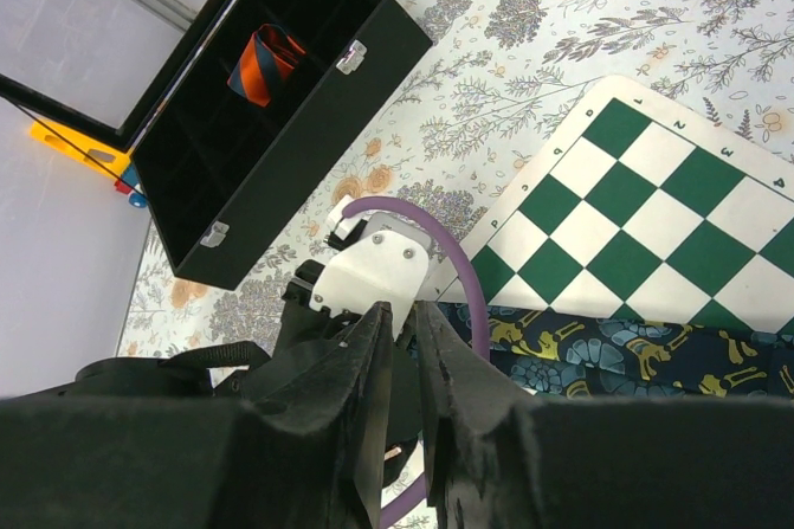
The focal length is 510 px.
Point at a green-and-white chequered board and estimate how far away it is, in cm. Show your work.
Pixel: (657, 224)
Endpoints: (679, 322), (699, 116)
Apparent size = sqrt((699 - 679)^2 + (322 - 116)^2) = 207 px
Real size: about 14.3 cm
Distance = focal length * real size / apparent size = 510 * 14.3 / 207 = 35.2 cm
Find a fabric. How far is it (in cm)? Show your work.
Pixel: (273, 52)
Endpoints: (245, 50), (285, 80)
Apparent size = sqrt((285 - 245)^2 + (80 - 50)^2) = 50 px
Real size: about 5.0 cm
Distance = focal length * real size / apparent size = 510 * 5.0 / 50 = 51.0 cm
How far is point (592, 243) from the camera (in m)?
0.368
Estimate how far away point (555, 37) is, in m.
0.434
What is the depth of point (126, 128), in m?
0.656
